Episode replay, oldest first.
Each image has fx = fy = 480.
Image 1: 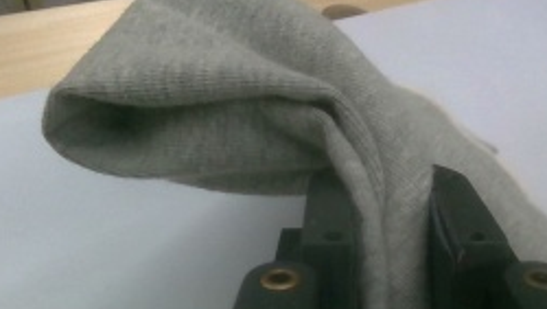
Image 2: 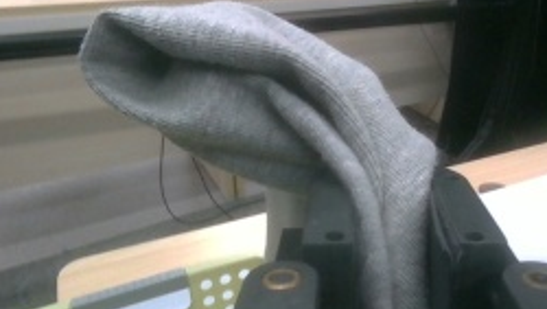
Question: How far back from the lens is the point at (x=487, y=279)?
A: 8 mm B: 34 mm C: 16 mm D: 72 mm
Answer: D

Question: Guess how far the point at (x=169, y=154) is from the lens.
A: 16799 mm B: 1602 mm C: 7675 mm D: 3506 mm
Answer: B

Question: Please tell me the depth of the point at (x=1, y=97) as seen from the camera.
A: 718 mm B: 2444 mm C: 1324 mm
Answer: C

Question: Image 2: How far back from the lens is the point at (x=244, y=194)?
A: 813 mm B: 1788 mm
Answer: B

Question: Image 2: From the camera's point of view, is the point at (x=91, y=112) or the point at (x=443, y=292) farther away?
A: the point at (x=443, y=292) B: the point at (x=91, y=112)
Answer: B

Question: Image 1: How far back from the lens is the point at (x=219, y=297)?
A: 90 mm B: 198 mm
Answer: B

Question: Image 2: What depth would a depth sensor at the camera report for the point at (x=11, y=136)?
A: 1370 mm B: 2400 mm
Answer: A

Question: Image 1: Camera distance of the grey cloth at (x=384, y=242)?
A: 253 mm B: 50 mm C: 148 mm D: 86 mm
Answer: D

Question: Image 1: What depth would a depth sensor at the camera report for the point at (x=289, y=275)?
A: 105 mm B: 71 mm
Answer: B

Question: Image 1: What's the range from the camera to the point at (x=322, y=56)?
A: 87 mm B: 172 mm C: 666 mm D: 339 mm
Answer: A

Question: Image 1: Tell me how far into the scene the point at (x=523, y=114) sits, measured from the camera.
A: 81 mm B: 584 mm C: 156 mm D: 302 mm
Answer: D

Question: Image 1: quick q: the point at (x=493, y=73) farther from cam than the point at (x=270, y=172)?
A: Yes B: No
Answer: A

